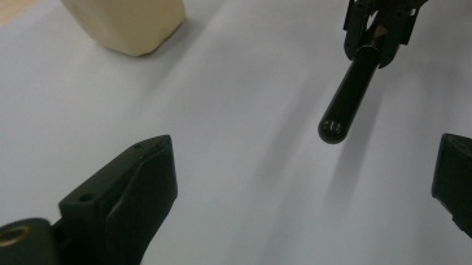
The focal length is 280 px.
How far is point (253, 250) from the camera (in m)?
0.181
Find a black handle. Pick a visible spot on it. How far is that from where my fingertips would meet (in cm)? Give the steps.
Where the fingertips would meet: at (301, 143), depth ≈ 11.2 cm
Black handle: at (339, 117), depth ≈ 15.4 cm
Forward = object depth - fingertip depth = 15.4 - 11.2 = 4.2 cm
Right of the fingertips ≈ 2.5 cm
Down from the fingertips ≈ -1.2 cm
Straight-line distance = √(forward² + right² + down²) = √(4.2² + 2.5² + (-1.2)²) = 5.0 cm
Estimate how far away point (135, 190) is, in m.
0.070
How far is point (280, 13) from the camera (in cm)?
30.8
